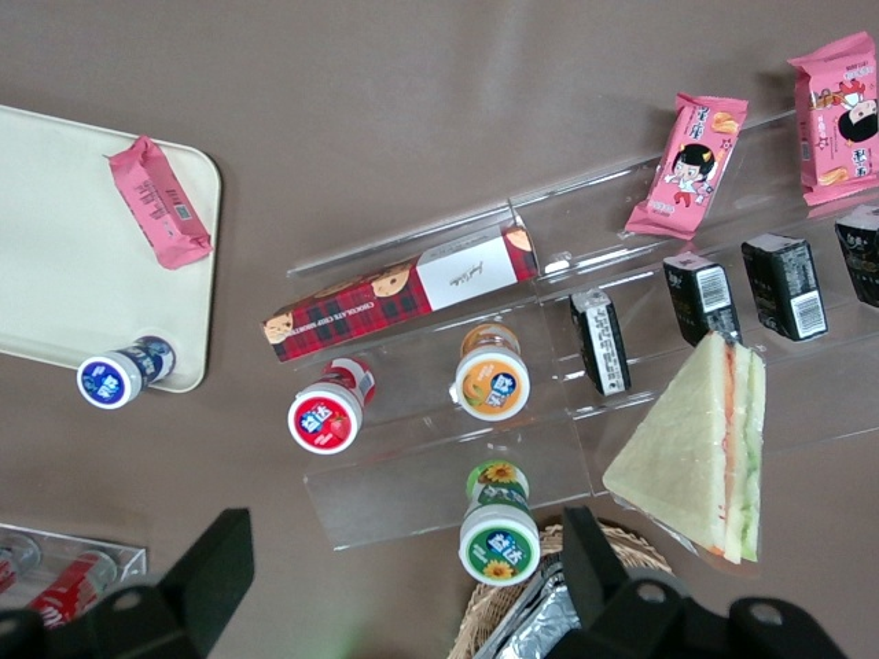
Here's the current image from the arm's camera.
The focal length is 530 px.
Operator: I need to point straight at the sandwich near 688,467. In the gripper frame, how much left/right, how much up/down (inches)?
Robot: You'd move 6.6 in right and 2.4 in down.
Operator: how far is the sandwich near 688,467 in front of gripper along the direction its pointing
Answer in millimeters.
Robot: 183 mm or so.
